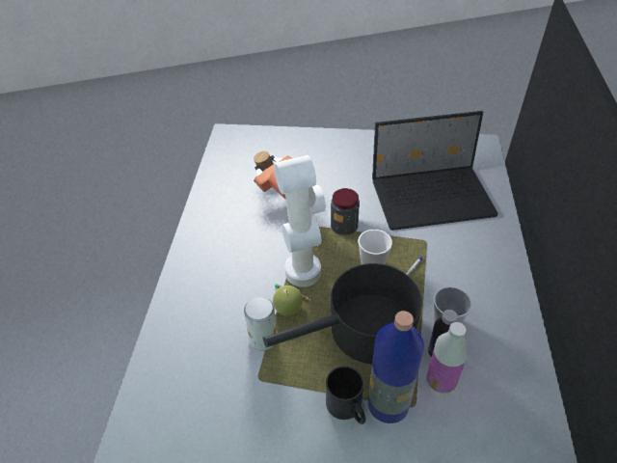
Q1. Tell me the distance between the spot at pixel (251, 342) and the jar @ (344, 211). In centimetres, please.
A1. About 42cm.

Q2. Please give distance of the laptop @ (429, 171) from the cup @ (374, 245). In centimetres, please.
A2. It comes to 38cm.

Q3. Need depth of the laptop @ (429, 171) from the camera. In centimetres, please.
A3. Looks like 165cm.

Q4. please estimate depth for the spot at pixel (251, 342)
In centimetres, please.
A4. 124cm from the camera.

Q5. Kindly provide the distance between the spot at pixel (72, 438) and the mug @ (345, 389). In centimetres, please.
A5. About 115cm.

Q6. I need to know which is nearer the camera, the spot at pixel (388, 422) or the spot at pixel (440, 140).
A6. The spot at pixel (388, 422) is nearer the lens.

